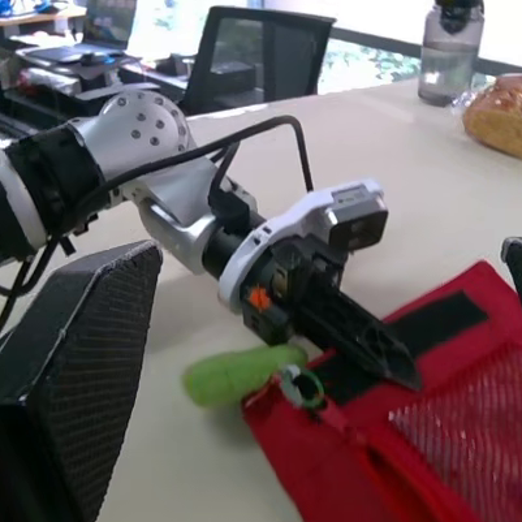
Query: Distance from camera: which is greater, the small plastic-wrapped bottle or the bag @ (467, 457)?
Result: the small plastic-wrapped bottle
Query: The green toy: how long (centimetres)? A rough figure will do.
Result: about 7 cm
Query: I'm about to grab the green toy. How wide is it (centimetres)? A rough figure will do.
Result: about 2 cm
